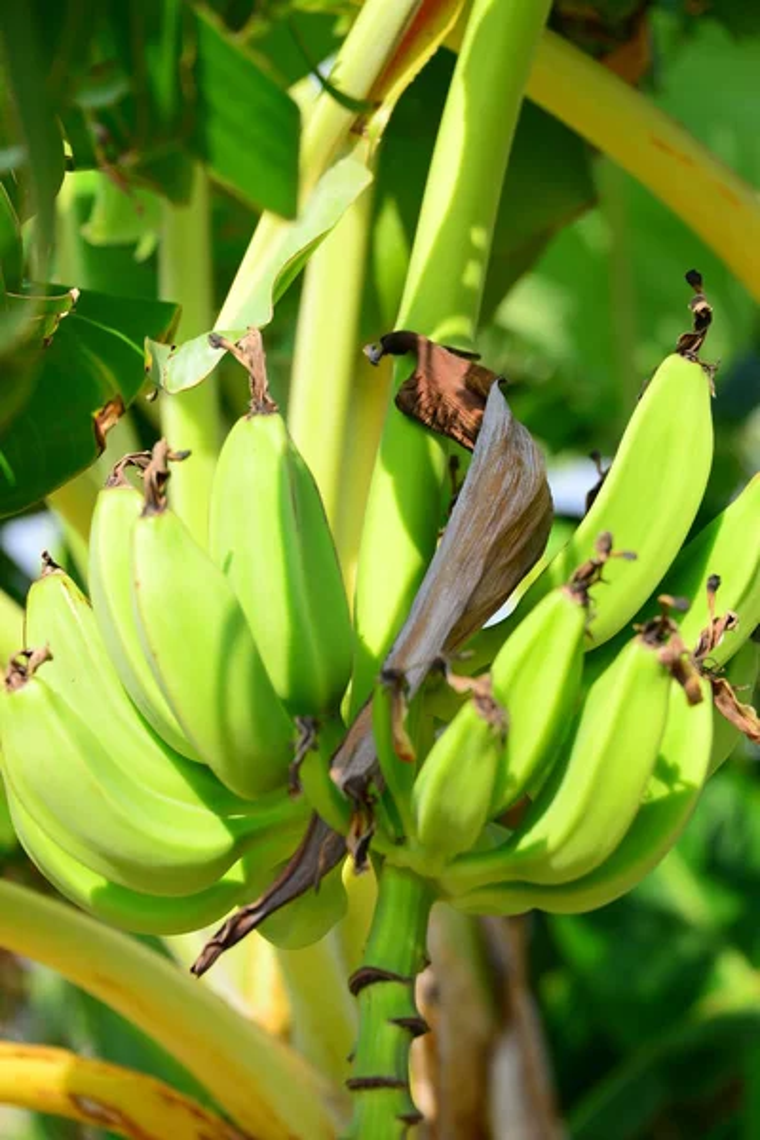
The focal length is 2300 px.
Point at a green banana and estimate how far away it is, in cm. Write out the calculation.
Location: (282, 557)
Opposite edges: (228, 344), (320, 713)
Apparent size = √((320 - 228)² + (713 - 344)²) = 380 px
Real size ≈ 13.2 cm
Depth = focal length × real size / apparent size = 2300 × 13.2 / 380 = 79.9 cm
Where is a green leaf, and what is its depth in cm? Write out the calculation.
Location: (268, 278)
Opposite edges: (166, 388), (365, 166)
Apparent size = √((365 - 166)² + (388 - 166)²) = 298 px
Real size ≈ 11.0 cm
Depth = focal length × real size / apparent size = 2300 × 11.0 / 298 = 84.9 cm
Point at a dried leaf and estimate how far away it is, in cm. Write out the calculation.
Location: (466, 567)
Opposite edges: (352, 795), (531, 437)
Apparent size = √((531 - 352)² + (795 - 437)²) = 400 px
Real size ≈ 13.5 cm
Depth = focal length × real size / apparent size = 2300 × 13.5 / 400 = 77.6 cm
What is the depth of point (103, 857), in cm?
77.6
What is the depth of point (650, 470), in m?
0.815
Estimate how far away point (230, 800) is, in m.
0.804
